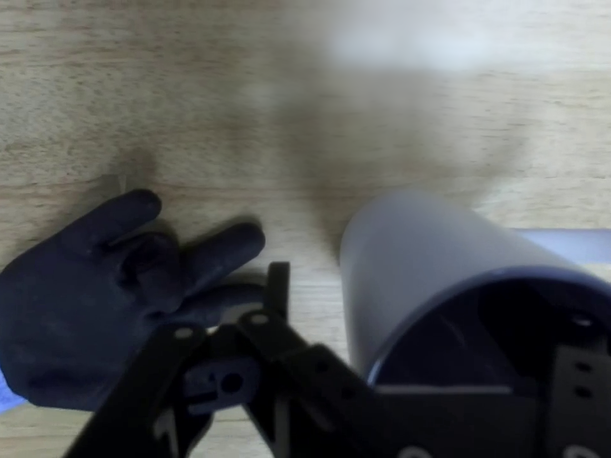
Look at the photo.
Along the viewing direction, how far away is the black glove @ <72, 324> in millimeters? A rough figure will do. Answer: 238
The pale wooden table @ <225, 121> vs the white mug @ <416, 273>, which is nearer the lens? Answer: white mug
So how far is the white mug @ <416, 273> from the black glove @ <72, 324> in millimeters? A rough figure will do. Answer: 186
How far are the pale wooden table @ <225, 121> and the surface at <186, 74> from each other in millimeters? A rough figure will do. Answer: 28
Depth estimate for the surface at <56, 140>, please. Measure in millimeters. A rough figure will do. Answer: 227
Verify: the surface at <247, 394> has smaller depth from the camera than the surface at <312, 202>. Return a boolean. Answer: True
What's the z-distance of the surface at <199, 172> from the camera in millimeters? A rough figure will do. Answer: 233
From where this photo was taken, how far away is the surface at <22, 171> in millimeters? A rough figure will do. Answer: 231
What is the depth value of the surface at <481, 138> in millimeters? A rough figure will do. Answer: 232
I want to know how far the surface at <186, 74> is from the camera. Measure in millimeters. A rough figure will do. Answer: 219
